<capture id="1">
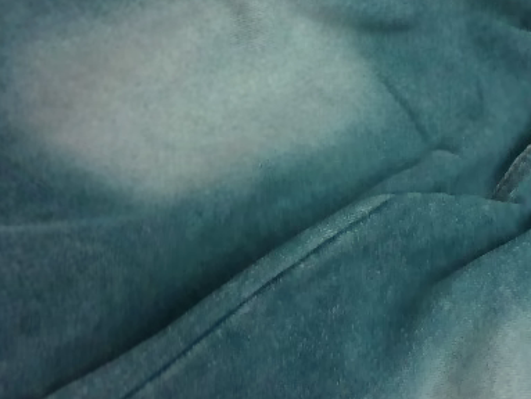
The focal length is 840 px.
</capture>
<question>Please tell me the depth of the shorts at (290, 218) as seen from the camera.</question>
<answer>313 mm.</answer>
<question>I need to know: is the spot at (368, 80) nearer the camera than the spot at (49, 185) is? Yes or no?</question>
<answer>No.</answer>
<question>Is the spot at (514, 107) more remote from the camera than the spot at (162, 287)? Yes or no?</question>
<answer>Yes.</answer>
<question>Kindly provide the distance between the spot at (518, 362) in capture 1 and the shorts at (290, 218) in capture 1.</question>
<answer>101 mm.</answer>
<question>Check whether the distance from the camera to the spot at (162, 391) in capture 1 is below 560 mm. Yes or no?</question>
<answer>Yes.</answer>
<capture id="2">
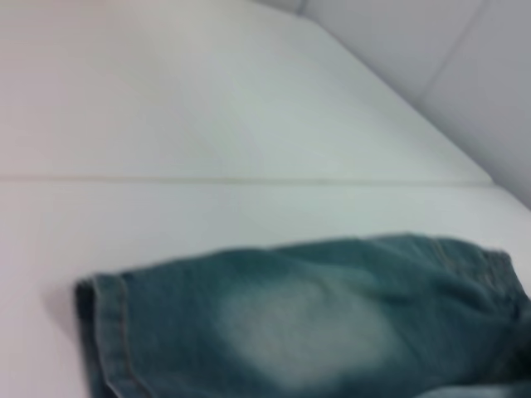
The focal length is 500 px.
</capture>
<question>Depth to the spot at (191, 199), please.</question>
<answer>447 mm.</answer>
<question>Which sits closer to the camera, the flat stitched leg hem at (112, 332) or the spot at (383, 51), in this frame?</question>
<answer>The flat stitched leg hem at (112, 332).</answer>
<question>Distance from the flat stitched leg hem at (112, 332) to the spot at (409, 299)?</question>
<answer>277 mm.</answer>
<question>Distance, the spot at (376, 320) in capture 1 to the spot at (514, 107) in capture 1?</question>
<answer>174 mm.</answer>
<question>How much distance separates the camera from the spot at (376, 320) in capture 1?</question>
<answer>297 mm.</answer>
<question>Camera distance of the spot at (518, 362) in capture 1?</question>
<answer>312 mm.</answer>
